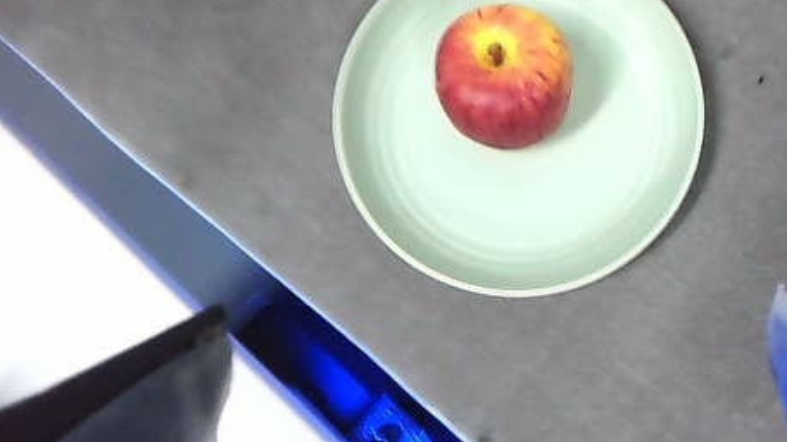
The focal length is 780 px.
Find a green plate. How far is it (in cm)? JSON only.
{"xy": [539, 220], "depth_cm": 42.4}
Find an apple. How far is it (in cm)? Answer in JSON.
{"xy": [504, 59], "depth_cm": 37.9}
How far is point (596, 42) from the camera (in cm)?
44.3
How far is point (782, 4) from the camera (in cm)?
44.7
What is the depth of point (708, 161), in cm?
43.2
